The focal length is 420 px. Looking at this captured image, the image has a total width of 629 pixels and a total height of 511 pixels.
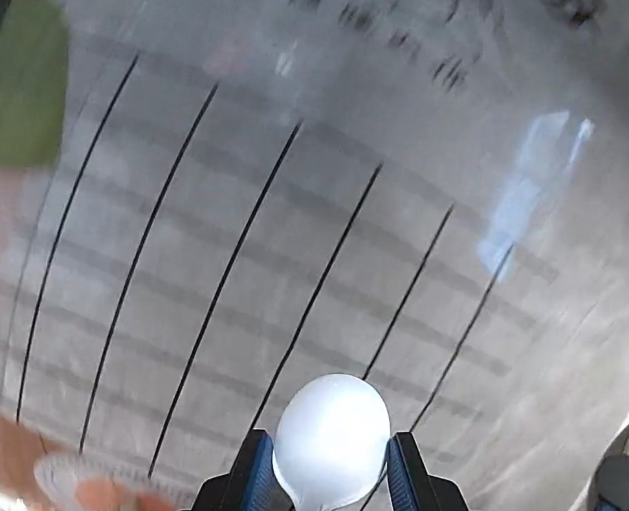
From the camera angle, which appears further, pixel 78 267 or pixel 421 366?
pixel 421 366

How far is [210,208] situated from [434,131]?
10.9cm

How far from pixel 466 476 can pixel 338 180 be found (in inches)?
7.37

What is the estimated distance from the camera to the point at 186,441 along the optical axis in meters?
0.188

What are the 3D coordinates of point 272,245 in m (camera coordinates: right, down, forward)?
(-0.018, -0.005, 0.185)

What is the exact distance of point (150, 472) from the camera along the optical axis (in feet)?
0.611

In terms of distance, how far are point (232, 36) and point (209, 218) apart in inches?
3.32

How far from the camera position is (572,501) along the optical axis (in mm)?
243

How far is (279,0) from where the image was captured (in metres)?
0.172

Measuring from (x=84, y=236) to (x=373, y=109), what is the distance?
141 mm

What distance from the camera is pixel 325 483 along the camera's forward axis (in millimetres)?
109

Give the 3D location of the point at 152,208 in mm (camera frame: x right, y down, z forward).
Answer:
(-70, -22, 175)

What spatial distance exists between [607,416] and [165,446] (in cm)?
29.5

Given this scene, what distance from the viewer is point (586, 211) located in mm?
211

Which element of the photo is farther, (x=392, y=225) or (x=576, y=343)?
(x=576, y=343)

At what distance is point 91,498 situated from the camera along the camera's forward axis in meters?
0.181

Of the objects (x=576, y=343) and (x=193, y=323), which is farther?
(x=576, y=343)

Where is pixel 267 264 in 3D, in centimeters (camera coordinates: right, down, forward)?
(-2.1, 0.4, 18.6)

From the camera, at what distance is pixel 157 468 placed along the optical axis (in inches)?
7.36

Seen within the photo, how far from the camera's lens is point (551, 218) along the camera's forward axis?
0.680ft

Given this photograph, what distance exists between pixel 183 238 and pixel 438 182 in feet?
0.392
